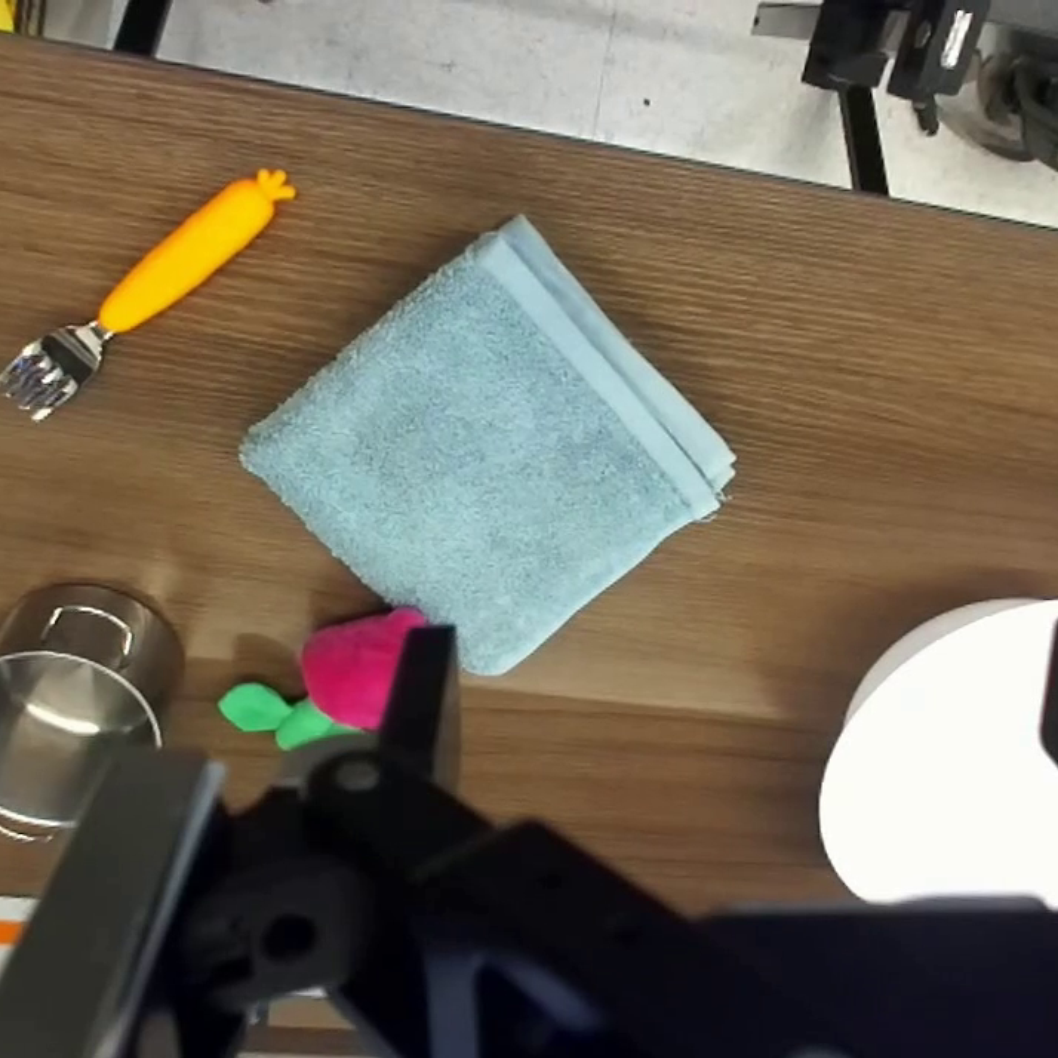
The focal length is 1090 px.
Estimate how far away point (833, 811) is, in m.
0.548
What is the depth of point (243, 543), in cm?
52.4
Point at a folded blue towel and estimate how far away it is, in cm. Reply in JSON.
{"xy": [489, 445], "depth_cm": 49.1}
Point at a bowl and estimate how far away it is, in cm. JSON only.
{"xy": [940, 784], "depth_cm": 60.0}
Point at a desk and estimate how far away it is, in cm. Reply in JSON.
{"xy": [956, 386], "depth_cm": 52.1}
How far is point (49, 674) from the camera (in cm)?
54.2
